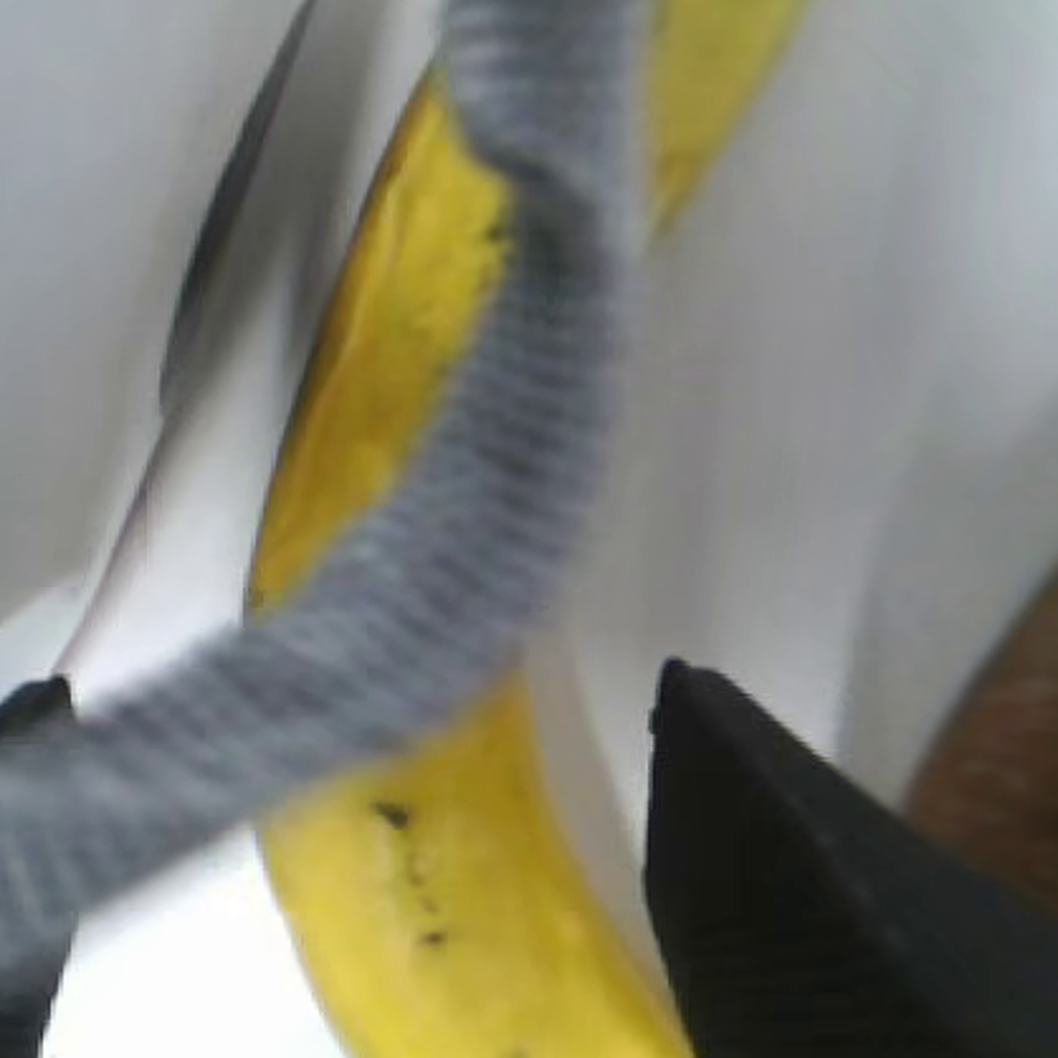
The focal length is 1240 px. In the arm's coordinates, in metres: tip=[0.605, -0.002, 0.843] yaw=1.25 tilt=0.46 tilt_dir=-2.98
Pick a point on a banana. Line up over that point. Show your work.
Banana: at (441, 952)
Going straight down, the gripper lands at: (442, 668)
Offset right in the picture ~ 0.004 m
Offset up in the picture ~ -0.029 m
Picture right, in the arm's axes = (cos(yaw), sin(yaw)) = (cos(1.25), sin(1.25)) = (0.315, 0.949)
Picture up, in the arm's axes = (-sin(yaw), cos(yaw)) = (-0.949, 0.315)
Move = offset right * picture right + offset up * picture up = 0.004 * (0.315, 0.949) + (-0.029) * (-0.949, 0.315) = (0.029, -0.005) m
Target = tip + move = (0.605, -0.002) + (0.029, -0.005) = (0.634, -0.007) m
Length of the move = sqrt(0.029**2 + (-0.005)**2) = 0.029 m
Lined up to begin with (within 0.02 m)? 0.029 >= 0.02, so no
